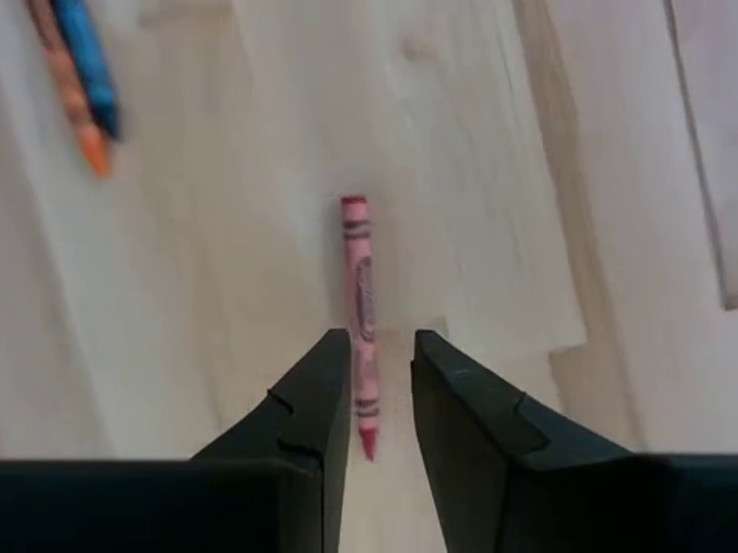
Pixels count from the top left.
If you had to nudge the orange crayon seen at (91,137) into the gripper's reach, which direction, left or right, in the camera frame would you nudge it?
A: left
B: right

B: right

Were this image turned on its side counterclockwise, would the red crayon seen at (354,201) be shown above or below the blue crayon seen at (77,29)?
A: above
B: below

A: above

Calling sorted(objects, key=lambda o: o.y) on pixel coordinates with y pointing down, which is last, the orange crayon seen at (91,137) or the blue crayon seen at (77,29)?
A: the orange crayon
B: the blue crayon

A: the orange crayon

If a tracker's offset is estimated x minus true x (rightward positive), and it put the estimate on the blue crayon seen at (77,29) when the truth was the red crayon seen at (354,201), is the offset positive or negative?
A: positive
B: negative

B: negative

